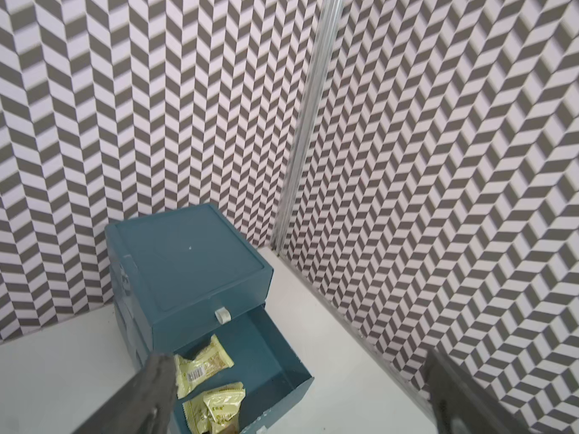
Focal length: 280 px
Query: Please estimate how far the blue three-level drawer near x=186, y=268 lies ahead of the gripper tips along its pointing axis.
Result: about 10.5 inches
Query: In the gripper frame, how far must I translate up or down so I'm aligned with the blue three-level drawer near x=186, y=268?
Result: down: 7.4 inches
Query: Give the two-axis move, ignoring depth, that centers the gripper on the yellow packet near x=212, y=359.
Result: left: 4.4 inches, then down: 12.7 inches
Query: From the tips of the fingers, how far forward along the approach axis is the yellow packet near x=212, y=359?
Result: about 8.9 inches
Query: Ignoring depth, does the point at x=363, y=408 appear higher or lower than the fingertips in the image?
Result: lower
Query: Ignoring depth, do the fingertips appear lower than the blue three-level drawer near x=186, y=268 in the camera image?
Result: yes
